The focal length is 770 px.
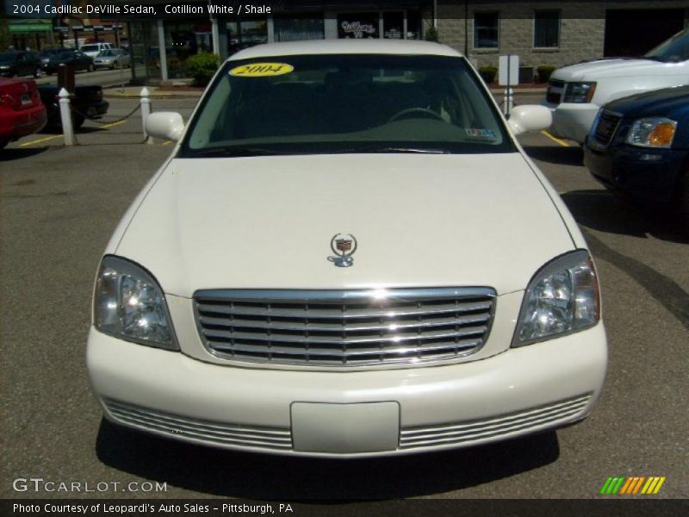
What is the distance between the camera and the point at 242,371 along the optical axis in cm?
266

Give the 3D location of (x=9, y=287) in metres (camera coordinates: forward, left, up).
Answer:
(5.52, 2.39, -0.21)

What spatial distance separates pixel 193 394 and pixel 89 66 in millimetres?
47654

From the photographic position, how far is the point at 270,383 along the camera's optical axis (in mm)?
2604

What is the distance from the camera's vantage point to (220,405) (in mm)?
2609

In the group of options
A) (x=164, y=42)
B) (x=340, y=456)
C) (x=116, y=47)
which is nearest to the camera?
(x=340, y=456)

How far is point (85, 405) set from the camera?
11.9ft

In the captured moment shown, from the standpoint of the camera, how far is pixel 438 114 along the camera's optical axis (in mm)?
4254

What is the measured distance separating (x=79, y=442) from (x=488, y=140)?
2425mm

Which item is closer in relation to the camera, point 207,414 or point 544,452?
point 207,414

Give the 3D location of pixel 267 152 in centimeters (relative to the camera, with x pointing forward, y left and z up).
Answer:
(382, 38, 52)

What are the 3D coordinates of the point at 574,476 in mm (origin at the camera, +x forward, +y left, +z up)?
(3029, -901, -854)

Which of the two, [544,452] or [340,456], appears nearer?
[340,456]

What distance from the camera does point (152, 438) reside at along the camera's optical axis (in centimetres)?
299

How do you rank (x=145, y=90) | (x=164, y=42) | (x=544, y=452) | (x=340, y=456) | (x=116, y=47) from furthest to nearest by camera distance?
1. (x=116, y=47)
2. (x=164, y=42)
3. (x=145, y=90)
4. (x=544, y=452)
5. (x=340, y=456)

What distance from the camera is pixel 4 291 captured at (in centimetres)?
543

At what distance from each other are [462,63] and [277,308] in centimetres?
248

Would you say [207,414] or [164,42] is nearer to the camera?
[207,414]

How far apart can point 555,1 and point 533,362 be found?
29713 mm

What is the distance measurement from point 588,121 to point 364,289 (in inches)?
322

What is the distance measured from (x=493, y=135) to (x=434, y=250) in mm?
1416

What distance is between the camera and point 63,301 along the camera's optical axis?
5.15 m

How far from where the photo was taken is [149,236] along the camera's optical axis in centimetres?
303
